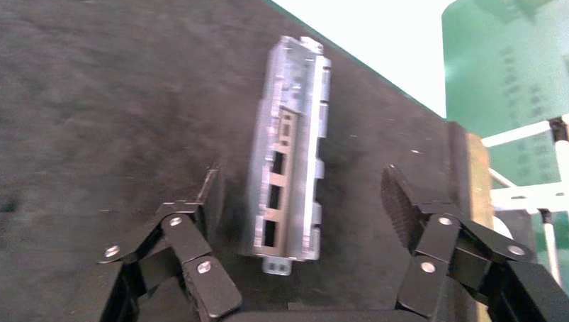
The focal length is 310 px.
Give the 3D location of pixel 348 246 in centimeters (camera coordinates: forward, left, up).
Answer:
(23.5, -4.9, -6.6)

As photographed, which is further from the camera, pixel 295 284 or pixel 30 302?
pixel 295 284

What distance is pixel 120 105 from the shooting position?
0.163m

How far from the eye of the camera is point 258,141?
20.3 centimetres

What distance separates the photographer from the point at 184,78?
185 millimetres

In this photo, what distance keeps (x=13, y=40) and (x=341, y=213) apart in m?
0.217

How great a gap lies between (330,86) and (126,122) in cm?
16.0

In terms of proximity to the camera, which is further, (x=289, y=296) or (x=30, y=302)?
(x=289, y=296)

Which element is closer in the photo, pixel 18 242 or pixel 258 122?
pixel 18 242

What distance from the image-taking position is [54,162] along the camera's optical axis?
0.144 m

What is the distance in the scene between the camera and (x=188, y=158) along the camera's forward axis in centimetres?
17.8

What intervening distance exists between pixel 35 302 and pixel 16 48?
0.116m

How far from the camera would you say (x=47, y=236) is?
13.8cm

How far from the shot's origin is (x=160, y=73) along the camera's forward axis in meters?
0.178

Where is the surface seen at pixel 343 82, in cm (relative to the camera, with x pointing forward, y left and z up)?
(26.7, -5.1, 6.8)

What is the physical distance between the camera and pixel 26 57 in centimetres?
14.5

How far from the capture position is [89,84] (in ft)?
0.516

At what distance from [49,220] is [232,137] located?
102 mm

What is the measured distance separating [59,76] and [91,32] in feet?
0.097

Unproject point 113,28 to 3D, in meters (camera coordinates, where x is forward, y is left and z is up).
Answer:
(0.168, 0.093, 0.072)
